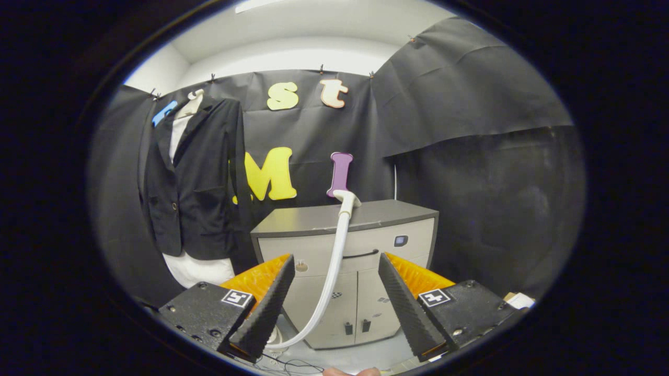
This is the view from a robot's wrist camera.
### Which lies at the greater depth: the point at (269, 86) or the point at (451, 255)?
The point at (269, 86).

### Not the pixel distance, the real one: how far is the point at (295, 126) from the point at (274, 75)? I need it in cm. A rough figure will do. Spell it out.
Fifty-one centimetres.

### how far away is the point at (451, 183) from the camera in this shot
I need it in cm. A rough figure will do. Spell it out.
Fifty-eight centimetres.

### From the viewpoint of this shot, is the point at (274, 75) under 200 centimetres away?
Yes.

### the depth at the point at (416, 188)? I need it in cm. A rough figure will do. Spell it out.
Eighty-two centimetres.

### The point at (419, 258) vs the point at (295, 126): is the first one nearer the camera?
Yes.

